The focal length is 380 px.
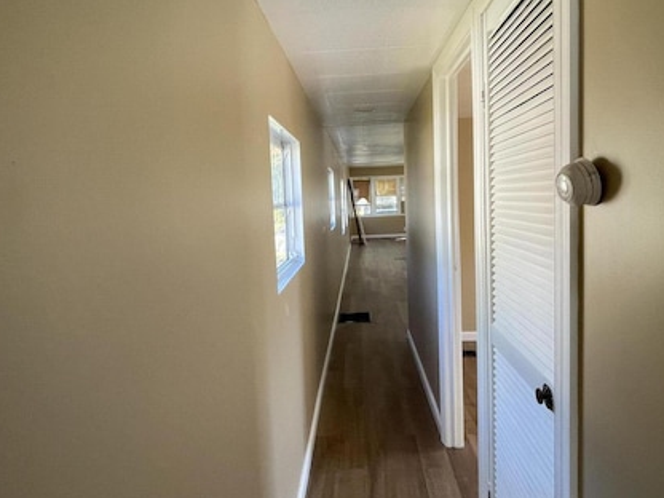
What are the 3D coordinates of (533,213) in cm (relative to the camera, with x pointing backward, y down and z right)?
(-110, -11, 59)

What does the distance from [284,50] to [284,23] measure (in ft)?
1.11

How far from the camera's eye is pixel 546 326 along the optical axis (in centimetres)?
105

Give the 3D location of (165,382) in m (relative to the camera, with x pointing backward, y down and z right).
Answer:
(-0.79, 0.26, -0.33)

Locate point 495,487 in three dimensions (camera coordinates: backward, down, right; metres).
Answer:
(-1.60, 0.96, 0.67)

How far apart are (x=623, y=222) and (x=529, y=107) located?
52cm

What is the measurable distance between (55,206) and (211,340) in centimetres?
57

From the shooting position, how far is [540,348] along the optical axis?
1107 millimetres

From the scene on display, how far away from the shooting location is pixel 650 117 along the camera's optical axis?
61cm

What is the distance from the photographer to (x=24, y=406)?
481mm

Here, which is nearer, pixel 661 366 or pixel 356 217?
pixel 661 366

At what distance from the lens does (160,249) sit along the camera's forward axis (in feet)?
2.53

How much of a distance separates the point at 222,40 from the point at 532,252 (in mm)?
1105

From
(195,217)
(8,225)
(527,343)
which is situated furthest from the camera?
(527,343)

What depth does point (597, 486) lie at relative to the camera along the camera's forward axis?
0.84 m

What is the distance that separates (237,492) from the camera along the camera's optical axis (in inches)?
46.3

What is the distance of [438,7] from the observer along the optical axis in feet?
4.93

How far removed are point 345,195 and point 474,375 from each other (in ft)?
21.9

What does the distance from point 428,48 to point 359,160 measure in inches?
287

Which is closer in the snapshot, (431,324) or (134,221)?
(134,221)

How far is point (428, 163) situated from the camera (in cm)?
276

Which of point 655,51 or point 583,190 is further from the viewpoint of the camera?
point 583,190

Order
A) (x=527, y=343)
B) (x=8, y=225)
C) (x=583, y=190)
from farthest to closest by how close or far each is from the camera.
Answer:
(x=527, y=343) → (x=583, y=190) → (x=8, y=225)
